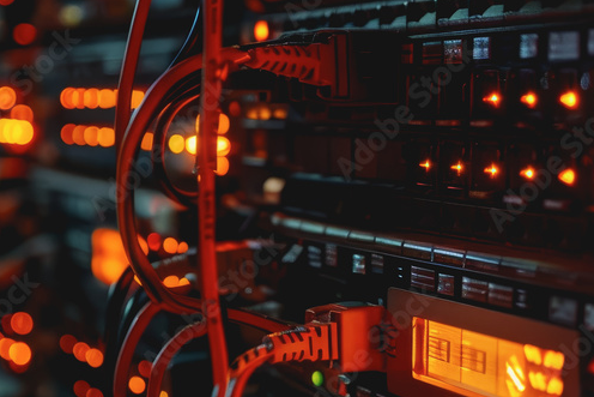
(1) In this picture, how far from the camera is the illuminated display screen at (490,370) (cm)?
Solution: 21.6
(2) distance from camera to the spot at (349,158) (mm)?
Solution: 256
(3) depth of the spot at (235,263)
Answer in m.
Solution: 0.288
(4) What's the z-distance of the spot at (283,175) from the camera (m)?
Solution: 0.281
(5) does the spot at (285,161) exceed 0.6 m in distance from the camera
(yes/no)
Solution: No
